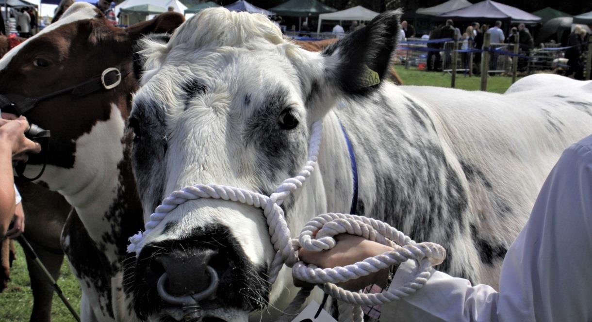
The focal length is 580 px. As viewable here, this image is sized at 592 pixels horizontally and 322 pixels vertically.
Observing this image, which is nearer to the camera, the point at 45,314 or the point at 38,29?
the point at 45,314

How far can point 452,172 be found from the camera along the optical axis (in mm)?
2713

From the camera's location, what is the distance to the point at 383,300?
1468mm

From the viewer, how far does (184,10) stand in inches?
912

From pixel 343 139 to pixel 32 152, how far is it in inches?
65.6

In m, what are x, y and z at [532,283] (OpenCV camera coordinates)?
(0.54, 0.28, 1.33)

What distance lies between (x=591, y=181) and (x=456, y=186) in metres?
1.44

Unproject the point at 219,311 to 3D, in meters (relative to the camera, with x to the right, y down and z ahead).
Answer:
(-0.19, 0.37, 1.45)

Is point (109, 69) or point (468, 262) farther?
point (109, 69)

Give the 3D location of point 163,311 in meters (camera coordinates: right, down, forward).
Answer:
(-0.33, 0.37, 1.44)

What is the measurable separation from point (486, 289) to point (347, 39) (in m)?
1.13

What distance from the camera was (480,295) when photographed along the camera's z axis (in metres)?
1.46

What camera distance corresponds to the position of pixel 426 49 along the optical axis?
13680 millimetres

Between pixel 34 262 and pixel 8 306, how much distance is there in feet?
3.50

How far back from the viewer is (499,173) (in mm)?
2910

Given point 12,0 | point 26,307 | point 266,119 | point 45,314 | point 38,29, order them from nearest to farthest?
point 266,119 < point 45,314 < point 26,307 < point 38,29 < point 12,0

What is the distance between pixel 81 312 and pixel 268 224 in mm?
2277

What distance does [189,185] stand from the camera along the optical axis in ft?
5.28

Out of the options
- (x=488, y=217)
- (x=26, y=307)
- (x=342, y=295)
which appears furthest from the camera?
(x=26, y=307)

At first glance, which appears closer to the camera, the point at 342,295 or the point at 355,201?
the point at 342,295

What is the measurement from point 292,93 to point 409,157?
85cm

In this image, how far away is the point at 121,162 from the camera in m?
3.29

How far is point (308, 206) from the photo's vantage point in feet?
6.68
